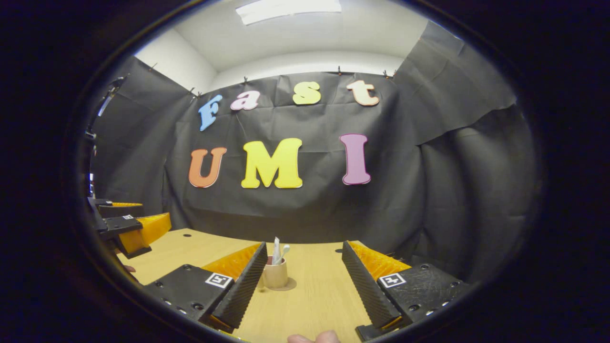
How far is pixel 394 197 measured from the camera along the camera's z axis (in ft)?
2.40

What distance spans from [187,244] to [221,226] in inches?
10.96

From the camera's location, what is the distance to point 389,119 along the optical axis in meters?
0.83

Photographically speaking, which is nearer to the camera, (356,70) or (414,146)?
(414,146)

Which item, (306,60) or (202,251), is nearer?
(202,251)

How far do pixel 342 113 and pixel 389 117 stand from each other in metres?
0.32

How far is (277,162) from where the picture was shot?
85.2 centimetres

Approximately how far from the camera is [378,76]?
3.138ft

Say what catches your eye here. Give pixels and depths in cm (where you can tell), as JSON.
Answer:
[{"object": "wooden desktop", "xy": [324, 296]}, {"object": "round brown coaster", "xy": [291, 283], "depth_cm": 35.6}, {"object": "white toothpaste tube", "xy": [276, 249], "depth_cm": 34.9}]

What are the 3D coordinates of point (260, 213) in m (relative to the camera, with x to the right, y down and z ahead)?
(-0.250, 0.230, 0.788)

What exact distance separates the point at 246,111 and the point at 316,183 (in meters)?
0.80

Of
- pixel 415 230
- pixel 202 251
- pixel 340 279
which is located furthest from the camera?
pixel 415 230

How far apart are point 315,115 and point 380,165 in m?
0.54

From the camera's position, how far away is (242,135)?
0.93m

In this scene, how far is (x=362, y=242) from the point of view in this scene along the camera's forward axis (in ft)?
2.39

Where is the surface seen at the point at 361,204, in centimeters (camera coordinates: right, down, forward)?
(29.2, 16.8, 75.6)

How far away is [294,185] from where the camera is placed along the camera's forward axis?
807 mm

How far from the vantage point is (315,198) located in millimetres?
774
